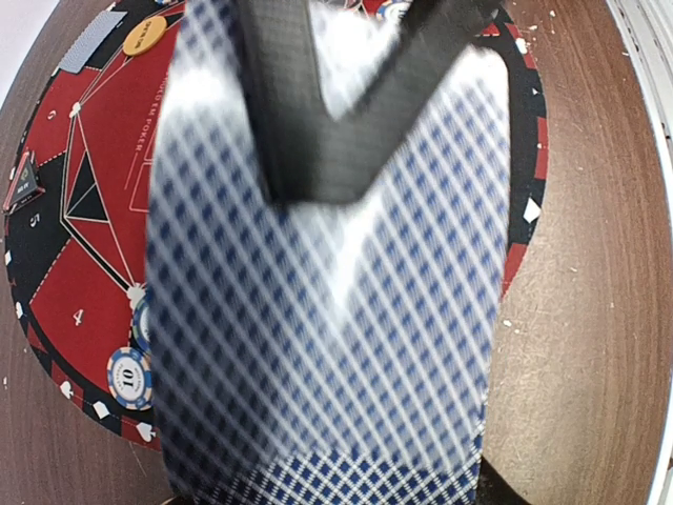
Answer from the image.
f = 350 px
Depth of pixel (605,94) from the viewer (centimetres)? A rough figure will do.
It's 19 cm away.

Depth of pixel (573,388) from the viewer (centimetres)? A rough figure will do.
It's 16 cm away.

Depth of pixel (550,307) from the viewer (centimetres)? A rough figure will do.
It's 17 cm away.

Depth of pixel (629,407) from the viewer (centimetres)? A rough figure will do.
It's 15 cm away.

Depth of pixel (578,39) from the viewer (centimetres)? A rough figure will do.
It's 20 cm away.

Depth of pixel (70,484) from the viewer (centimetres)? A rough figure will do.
It's 19 cm away.

